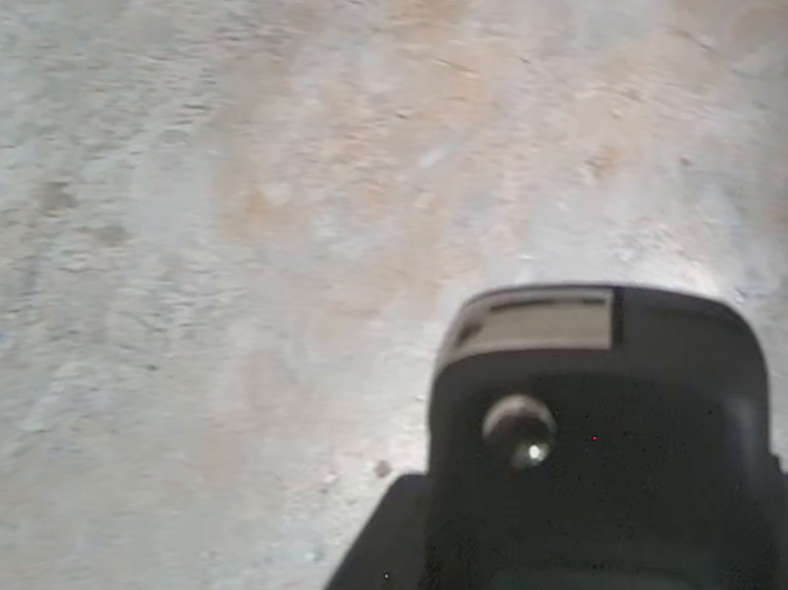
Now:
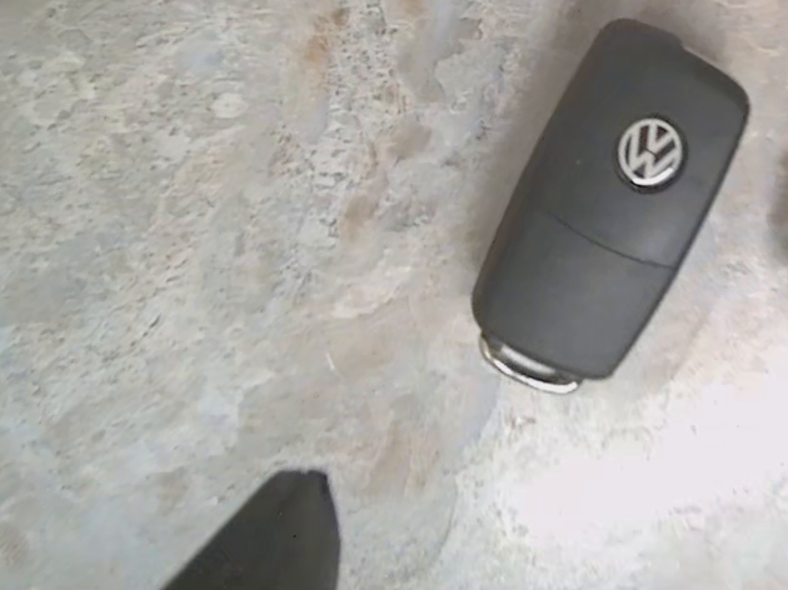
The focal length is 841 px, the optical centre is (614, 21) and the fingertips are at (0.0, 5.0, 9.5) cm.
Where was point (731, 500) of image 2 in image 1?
[294, 5]
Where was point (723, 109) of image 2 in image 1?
out of view
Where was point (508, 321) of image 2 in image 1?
out of view
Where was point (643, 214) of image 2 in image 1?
out of view
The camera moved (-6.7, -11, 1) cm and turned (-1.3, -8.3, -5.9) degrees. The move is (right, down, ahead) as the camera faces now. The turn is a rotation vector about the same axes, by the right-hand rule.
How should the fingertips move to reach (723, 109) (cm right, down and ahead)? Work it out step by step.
Same point in image 1: out of view, so can't triangulate
Estimated depth ≈ 14.9 cm
Right of the camera = (x - centre x) * depth / focal length = (723 - 614) * 14.9 / 841 = 1.9 cm
Down from the camera = (y - centre y) * depth / focal length = (109 - 21) * 14.9 / 841 = 1.6 cm
Offset = (right, down, depth) - fingertips = (1.9, 1.6, 14.9) - (0.0, 5.0, 9.5) = (1.9, -3.4, 5.4) cm
Between the fingers? no
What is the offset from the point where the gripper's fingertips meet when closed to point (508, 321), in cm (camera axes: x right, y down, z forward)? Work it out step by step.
Same point in image 1: out of view, so can't triangulate
Estimated depth ≈ 15.4 cm
Right of the camera ≈ -1.9 cm
Down from the camera ≈ 5.1 cm
Offset = (right, down, depth) - fingertips = (-1.9, 5.1, 15.4) - (0.0, 5.0, 9.5) = (-1.9, 0.1, 5.9) cm
Between the fingers? no
